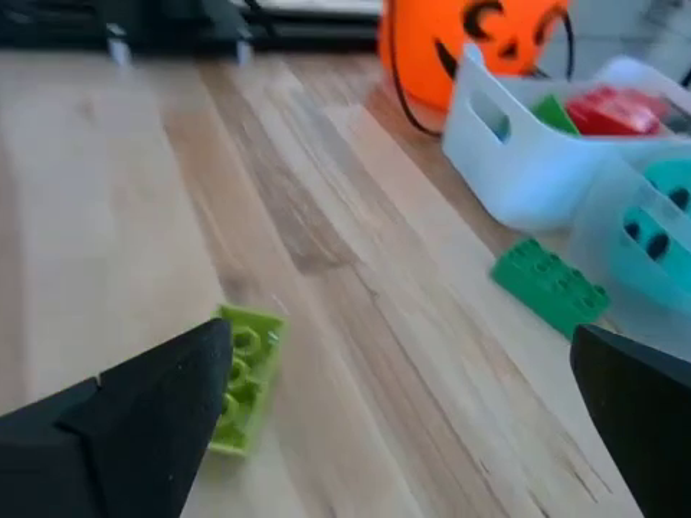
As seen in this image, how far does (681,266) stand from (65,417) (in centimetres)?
27.4

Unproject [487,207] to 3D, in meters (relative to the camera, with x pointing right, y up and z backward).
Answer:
(0.104, 0.037, -0.340)

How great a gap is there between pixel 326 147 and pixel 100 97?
6.85 inches

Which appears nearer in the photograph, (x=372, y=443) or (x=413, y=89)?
(x=372, y=443)

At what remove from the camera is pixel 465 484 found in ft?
0.65

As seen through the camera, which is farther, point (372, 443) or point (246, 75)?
point (246, 75)

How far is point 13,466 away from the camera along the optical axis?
0.05 m

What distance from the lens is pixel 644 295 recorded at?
10.25 inches

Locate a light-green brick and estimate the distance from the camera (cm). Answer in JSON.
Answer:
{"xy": [245, 377], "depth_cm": 19.1}

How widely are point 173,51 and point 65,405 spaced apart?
425 millimetres

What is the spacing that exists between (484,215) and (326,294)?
0.488 feet

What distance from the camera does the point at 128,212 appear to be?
277 mm

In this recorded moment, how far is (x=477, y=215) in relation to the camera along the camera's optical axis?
34.0cm

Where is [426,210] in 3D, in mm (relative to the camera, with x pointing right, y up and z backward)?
(58, 34, -331)

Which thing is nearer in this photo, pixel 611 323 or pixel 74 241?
pixel 74 241

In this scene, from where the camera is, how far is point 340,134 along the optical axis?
385mm

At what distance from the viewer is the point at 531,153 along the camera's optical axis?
0.948 feet

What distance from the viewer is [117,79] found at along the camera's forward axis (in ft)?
1.25
